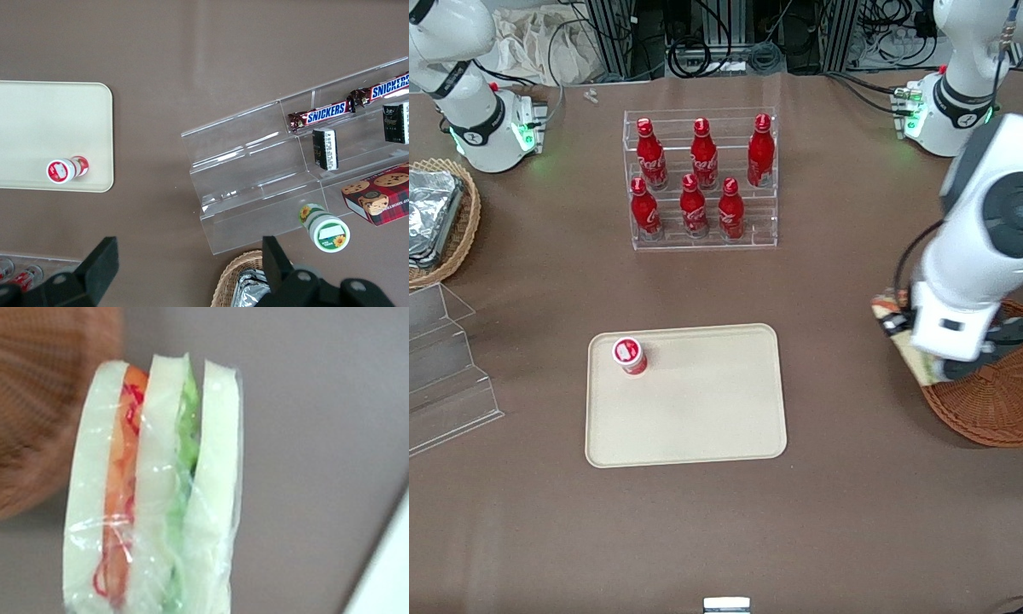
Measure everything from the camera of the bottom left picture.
3D dist the sandwich located at (154, 501) to the spot at (334, 491): 33.9 cm.
nearest to cam (the spot at (334, 491)|the sandwich located at (154, 501)): The sandwich located at (154, 501).
the spot at (168, 598) depth from viewpoint: 12.3 cm.
range the spot at (25, 532) to the spot at (178, 331): 22.7 cm.
Euclidean the spot at (282, 374)–the spot at (367, 561): 17.8 cm.
line length the spot at (168, 598) to the spot at (87, 400): 6.4 cm.
farther from lens, the spot at (282, 374) or the spot at (87, 400): The spot at (282, 374).
the spot at (367, 561) depth: 45.5 cm.
